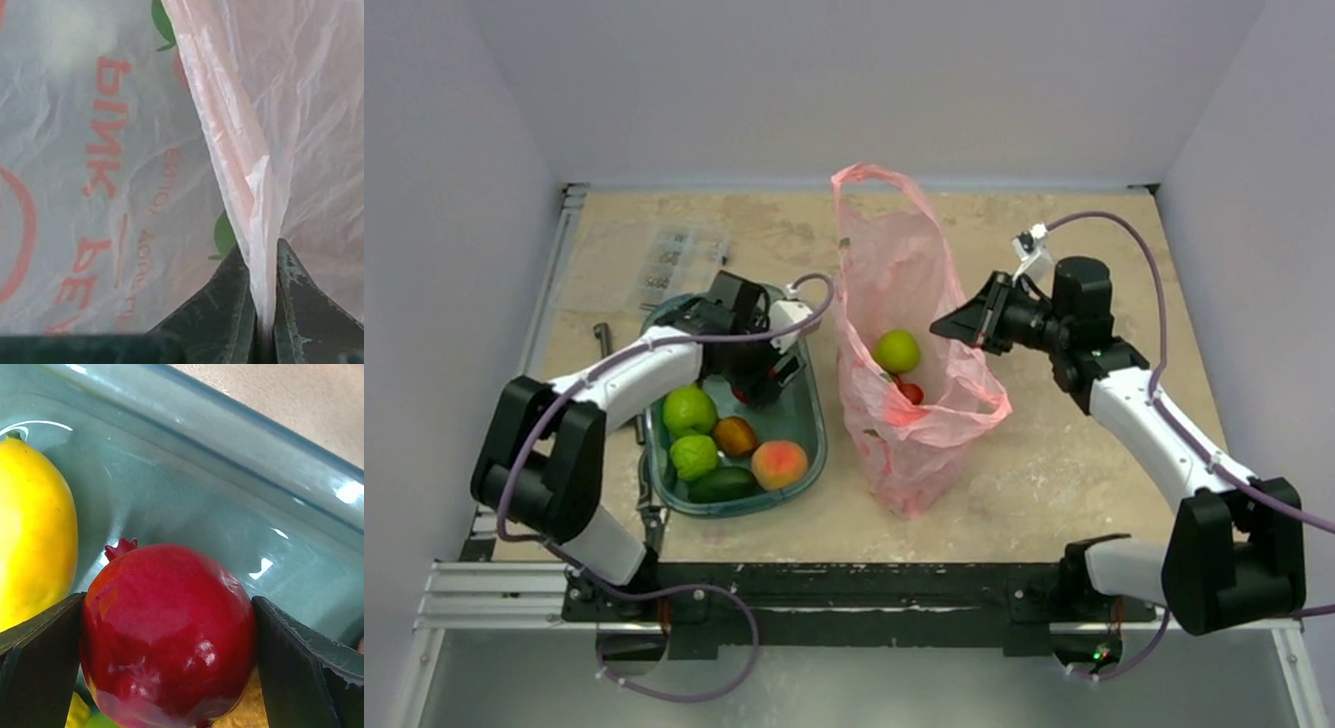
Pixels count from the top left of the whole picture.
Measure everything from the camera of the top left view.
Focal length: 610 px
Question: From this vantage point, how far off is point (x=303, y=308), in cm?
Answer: roughly 9.5 cm

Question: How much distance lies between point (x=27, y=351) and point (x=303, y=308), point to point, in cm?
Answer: roughly 6.6 cm

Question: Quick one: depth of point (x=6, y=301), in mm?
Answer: roughly 244 mm

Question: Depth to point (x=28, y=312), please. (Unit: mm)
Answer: roughly 246 mm

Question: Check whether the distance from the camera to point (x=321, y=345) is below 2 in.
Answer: no

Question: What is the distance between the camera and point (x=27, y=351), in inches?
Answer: roughly 1.4 in

